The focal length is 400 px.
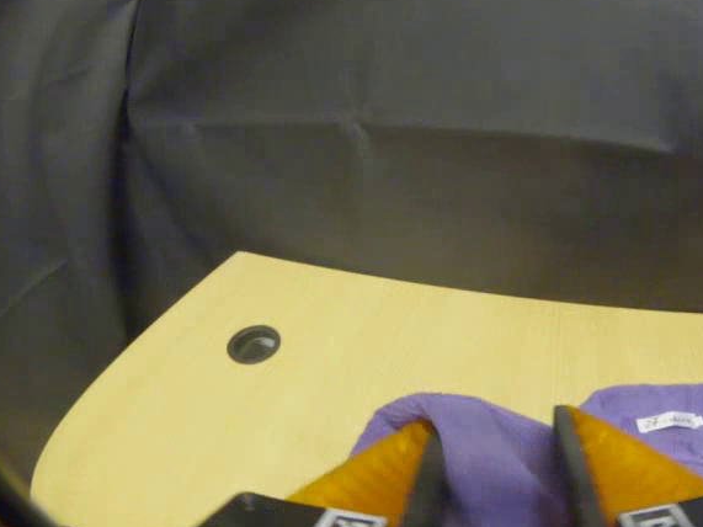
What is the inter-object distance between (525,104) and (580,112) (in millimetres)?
53

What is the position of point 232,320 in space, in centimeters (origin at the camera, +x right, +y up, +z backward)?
(-13.8, -7.2, -42.9)

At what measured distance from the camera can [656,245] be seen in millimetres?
302

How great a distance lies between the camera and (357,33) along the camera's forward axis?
365mm

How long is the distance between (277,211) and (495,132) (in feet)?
1.121

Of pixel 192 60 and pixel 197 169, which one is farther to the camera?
pixel 197 169

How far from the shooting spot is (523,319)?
355mm

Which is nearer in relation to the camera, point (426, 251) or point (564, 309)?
point (564, 309)

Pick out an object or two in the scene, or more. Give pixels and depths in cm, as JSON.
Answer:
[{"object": "small white label", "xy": [671, 421], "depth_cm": 20.0}, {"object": "pale wooden table", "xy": [501, 351], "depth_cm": 32.4}]

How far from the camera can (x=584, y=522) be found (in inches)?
2.31

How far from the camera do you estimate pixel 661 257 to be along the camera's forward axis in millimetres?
305

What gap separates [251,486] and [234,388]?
11.2 cm

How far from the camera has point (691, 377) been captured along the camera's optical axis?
23.5cm

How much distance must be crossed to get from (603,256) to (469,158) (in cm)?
18.4

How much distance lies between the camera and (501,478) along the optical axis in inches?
4.14

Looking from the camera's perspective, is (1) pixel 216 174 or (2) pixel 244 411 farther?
(1) pixel 216 174

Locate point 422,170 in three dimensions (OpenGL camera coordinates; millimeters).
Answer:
(73, 113, -406)

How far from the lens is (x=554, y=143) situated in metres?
0.312
